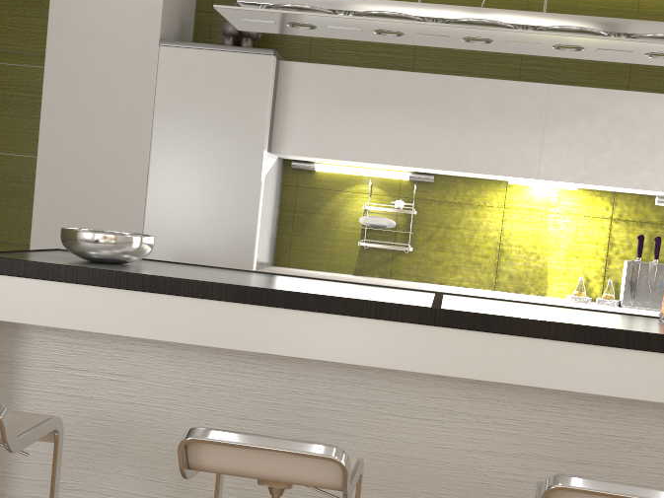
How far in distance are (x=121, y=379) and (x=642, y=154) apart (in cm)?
245

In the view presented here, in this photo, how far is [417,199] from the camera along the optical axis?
436 centimetres

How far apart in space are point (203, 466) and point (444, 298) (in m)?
1.21

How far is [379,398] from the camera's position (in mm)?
2787

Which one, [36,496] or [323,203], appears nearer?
[36,496]

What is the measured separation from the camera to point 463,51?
4311mm

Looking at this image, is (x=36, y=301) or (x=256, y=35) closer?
(x=36, y=301)

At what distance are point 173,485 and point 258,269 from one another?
140 centimetres

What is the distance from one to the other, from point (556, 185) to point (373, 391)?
191 cm

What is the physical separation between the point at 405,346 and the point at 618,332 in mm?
612

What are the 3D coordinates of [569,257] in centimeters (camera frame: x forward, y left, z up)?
(426, -117, -4)

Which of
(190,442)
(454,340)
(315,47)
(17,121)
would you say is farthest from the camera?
(315,47)

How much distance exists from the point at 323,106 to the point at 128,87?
0.89 metres

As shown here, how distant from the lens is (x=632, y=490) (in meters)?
1.86

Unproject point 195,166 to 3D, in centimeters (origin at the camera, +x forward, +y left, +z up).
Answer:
(403, 62, 38)

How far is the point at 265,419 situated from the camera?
2840mm

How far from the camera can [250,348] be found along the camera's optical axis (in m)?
2.63

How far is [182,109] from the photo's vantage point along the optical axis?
4.03 meters

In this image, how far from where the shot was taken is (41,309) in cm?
272

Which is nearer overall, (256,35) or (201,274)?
(201,274)

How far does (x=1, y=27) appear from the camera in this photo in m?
4.14

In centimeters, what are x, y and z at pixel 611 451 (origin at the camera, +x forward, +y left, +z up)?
(269, -87, -63)

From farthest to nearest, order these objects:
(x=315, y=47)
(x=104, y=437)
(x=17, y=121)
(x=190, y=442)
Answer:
(x=315, y=47), (x=17, y=121), (x=104, y=437), (x=190, y=442)
